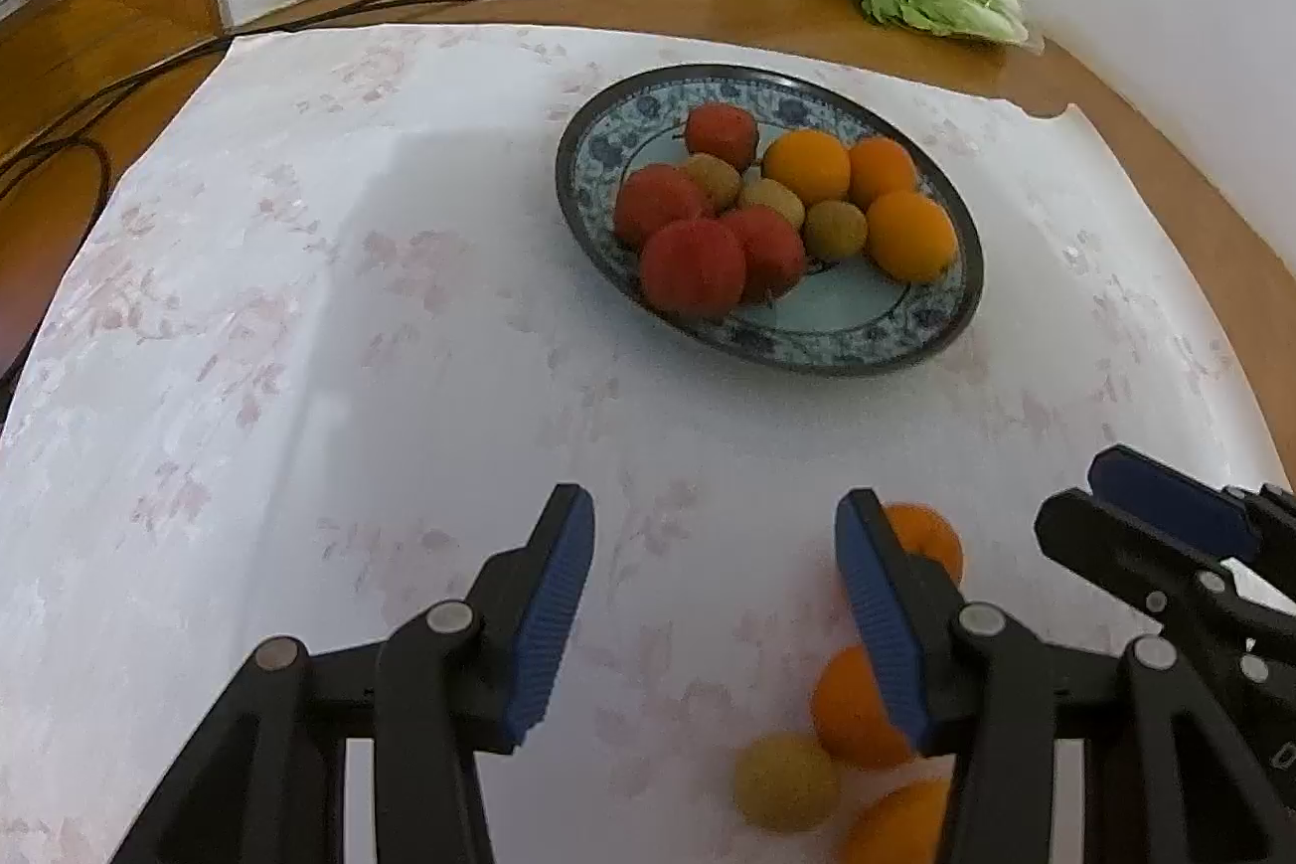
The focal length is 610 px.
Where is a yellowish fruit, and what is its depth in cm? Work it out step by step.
Pixel: (765, 192)
Edge pixels: (743, 187), (804, 212)
Apparent size = √((804 - 743)² + (212 - 187)²) = 66 px
True size ≈ 2.4 cm
Distance = focal length · true size / apparent size = 610 · 2.4 / 66 = 22.2 cm
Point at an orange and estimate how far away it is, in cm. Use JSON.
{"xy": [909, 228], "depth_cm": 21.7}
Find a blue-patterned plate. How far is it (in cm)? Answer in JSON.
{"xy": [848, 317], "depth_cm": 21.8}
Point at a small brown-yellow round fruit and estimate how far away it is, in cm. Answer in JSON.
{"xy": [787, 784], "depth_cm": 11.3}
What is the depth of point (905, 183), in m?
0.24
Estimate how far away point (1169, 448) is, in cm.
22.5
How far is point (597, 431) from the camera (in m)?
0.18
